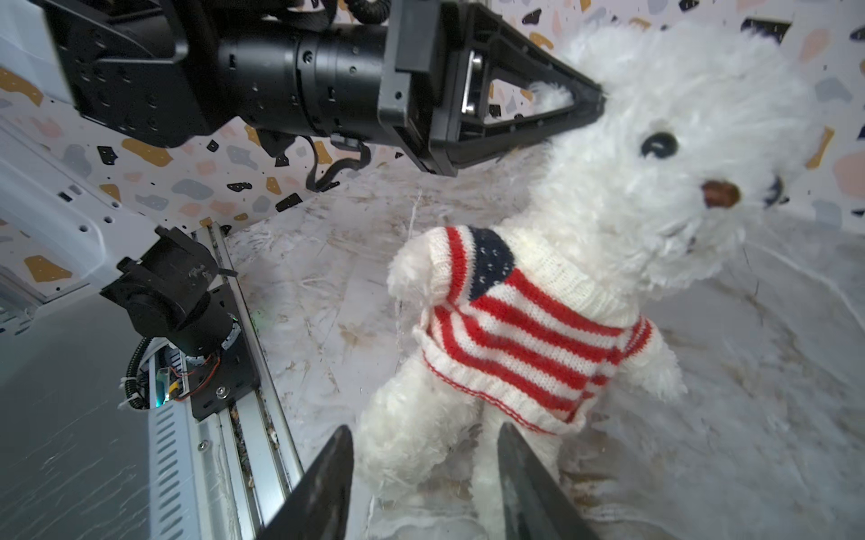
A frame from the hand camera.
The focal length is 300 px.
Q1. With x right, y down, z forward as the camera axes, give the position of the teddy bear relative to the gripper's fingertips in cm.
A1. [10.2, -8.4, 4.2]

